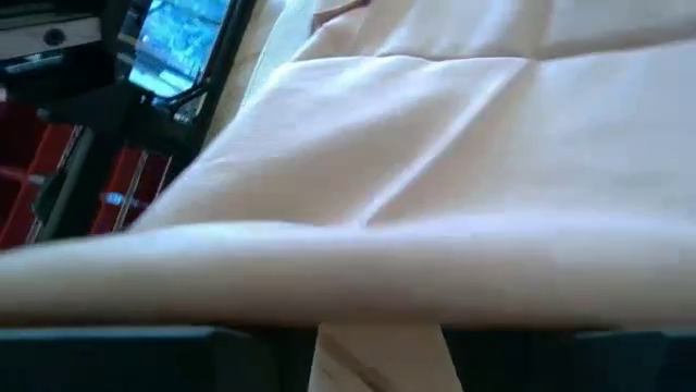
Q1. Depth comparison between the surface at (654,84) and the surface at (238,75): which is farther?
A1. the surface at (238,75)

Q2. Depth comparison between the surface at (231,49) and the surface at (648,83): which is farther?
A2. the surface at (231,49)

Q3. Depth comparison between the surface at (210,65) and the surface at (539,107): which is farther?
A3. the surface at (210,65)

